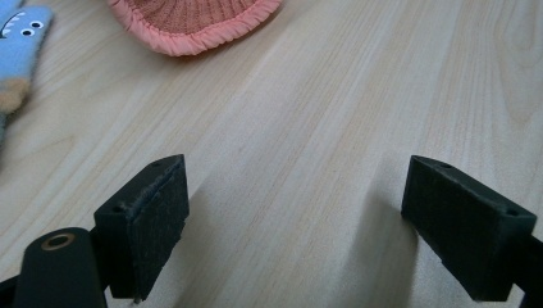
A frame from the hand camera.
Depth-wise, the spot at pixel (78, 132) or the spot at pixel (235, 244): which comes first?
The spot at pixel (235, 244)
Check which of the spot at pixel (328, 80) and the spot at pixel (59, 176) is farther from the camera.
The spot at pixel (328, 80)
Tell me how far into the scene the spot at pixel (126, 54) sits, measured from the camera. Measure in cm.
14.0 cm
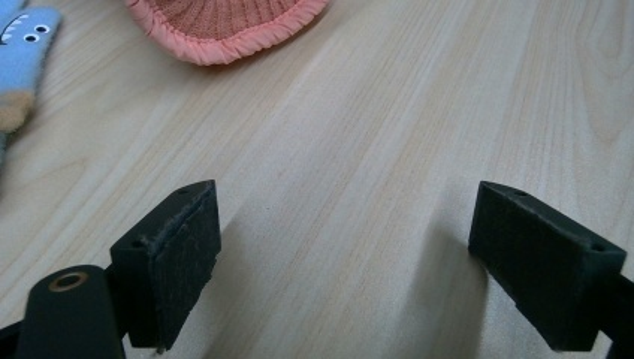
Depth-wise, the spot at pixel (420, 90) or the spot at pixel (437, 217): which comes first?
The spot at pixel (437, 217)
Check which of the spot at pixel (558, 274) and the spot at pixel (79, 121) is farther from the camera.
The spot at pixel (79, 121)
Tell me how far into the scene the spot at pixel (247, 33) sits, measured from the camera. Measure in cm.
13.0 cm
